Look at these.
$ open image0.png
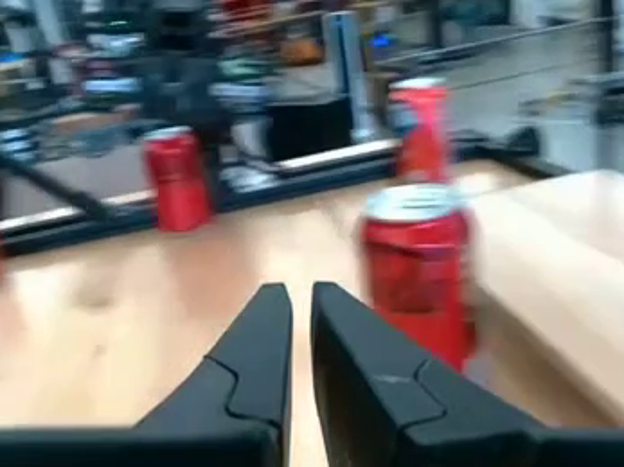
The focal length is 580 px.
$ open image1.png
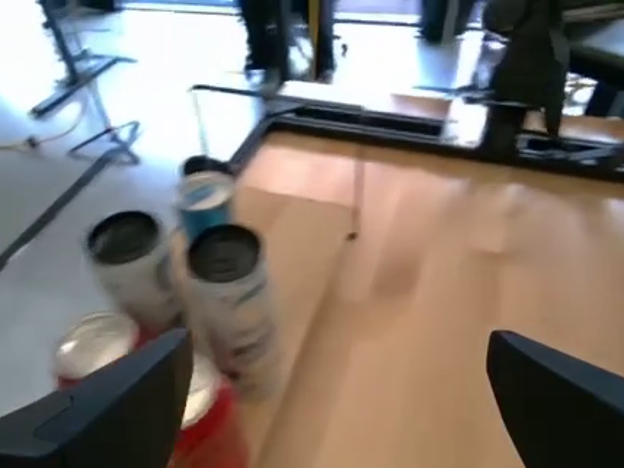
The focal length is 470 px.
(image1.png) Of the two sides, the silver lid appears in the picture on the left.
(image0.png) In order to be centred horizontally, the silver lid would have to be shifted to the left.
